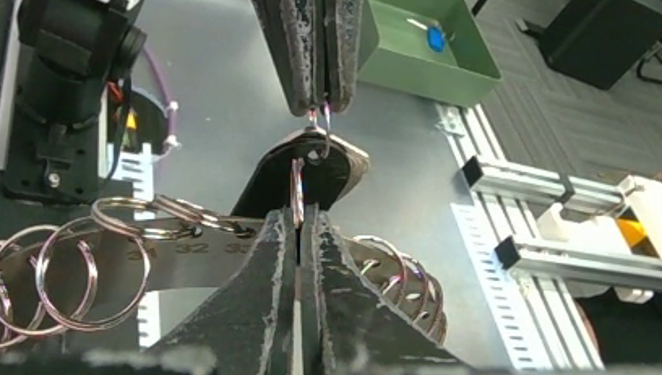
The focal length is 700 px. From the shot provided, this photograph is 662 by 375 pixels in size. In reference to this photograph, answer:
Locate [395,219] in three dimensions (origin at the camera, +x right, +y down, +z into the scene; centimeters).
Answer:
(6.4, 3.2, 71.9)

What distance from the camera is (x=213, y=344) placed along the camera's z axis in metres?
0.080

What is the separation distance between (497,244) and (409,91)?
227mm

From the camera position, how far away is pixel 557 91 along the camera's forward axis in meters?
3.053

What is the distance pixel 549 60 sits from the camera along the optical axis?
125.14 inches

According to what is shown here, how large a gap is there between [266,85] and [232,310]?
681mm

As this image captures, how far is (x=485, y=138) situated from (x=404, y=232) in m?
0.246

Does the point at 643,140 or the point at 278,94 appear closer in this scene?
the point at 278,94

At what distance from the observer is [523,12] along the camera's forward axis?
136.87 inches

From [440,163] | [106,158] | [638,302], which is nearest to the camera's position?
[106,158]

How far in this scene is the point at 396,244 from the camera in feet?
2.287

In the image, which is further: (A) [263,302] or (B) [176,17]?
(B) [176,17]

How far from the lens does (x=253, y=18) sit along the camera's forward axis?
830 mm

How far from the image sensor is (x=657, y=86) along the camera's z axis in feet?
12.219

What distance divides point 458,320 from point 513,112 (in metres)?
2.175

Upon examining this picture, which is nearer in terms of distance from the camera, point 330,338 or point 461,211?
point 330,338

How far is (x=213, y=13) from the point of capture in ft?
2.611

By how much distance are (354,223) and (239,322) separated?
60.2 centimetres

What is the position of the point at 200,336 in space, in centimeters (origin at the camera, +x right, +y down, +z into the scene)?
(-1.5, 1.7, 8.2)

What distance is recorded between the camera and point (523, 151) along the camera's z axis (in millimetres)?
2557

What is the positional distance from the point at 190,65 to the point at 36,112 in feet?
0.652

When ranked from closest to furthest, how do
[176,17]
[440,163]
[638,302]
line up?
[176,17] < [440,163] < [638,302]

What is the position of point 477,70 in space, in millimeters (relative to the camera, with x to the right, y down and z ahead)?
(193, -155, 923)
